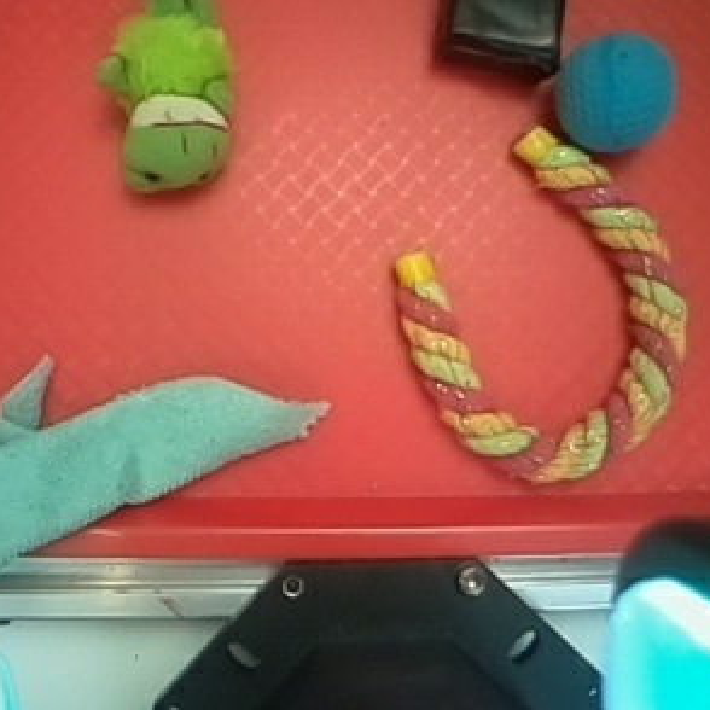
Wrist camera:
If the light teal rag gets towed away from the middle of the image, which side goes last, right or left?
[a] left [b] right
[b] right
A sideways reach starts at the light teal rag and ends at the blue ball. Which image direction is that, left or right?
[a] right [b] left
[a] right
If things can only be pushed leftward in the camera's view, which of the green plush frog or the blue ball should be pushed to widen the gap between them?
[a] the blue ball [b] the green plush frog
[b] the green plush frog
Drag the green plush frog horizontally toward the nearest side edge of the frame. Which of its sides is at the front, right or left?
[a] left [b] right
[a] left
